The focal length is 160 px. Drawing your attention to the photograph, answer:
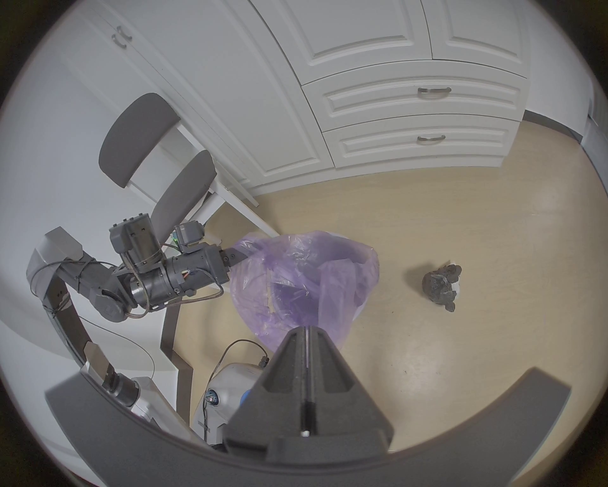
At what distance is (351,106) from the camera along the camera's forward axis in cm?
42.0

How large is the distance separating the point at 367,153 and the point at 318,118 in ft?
0.777

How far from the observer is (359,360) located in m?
0.427

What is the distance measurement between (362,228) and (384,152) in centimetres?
31.7

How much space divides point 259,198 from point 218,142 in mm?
409

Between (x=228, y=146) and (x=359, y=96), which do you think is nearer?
(x=359, y=96)

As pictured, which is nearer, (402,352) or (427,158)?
(402,352)

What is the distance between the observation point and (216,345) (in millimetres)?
665

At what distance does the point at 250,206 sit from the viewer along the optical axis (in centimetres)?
95.7

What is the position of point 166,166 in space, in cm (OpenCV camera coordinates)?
(-81.5, -45.9, 73.5)

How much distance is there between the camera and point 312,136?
554 millimetres

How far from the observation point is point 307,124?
20.11 inches

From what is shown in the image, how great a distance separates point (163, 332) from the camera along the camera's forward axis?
2.489 ft

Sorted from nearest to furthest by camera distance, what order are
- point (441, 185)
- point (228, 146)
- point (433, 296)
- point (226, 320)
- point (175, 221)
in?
point (433, 296)
point (175, 221)
point (441, 185)
point (228, 146)
point (226, 320)

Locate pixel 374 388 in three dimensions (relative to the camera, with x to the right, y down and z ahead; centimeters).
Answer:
(21.2, 43.3, 37.1)

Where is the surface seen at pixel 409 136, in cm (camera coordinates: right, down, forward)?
(38.2, -38.7, 46.4)

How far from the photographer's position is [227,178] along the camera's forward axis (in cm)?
76.0

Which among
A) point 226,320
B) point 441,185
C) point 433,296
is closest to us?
point 433,296

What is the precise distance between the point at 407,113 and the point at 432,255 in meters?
0.471

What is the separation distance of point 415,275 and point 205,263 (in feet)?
1.834

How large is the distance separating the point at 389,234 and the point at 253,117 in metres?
0.654

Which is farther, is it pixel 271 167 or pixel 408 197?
pixel 271 167

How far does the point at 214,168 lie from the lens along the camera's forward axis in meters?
0.386
